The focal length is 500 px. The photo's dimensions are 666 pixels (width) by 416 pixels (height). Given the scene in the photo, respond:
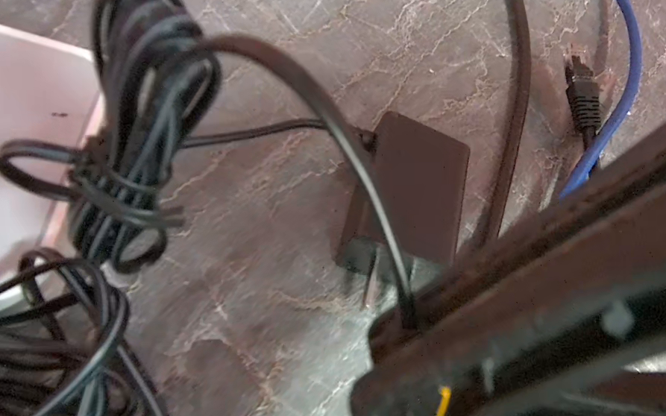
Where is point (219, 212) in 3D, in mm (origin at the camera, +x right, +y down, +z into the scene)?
(-34, 1, 173)

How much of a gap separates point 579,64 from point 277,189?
0.158m

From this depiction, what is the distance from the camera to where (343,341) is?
0.166m

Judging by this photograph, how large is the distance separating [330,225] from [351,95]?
0.183ft

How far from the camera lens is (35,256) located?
133mm

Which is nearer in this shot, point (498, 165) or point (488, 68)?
point (498, 165)

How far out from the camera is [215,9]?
20.6 cm

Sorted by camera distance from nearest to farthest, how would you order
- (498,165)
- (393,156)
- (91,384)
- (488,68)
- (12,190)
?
1. (91,384)
2. (12,190)
3. (393,156)
4. (498,165)
5. (488,68)

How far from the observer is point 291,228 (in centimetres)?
17.7

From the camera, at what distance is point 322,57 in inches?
8.27

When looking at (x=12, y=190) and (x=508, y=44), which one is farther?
(x=508, y=44)

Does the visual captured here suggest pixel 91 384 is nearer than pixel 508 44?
Yes

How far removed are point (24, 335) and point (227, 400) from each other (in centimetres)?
5.0

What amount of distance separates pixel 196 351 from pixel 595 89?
0.656 feet

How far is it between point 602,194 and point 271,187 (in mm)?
134

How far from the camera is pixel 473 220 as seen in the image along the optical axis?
0.199m

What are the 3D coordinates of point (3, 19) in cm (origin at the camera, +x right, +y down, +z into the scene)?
(-10.1, -5.6, 18.2)

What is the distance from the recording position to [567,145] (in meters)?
0.231

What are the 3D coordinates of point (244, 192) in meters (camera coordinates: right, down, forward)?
(-0.027, -0.005, 0.178)

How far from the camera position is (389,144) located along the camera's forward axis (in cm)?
17.1

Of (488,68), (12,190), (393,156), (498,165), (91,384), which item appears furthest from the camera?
(488,68)

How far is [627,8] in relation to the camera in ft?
0.909

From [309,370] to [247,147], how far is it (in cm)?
7.4
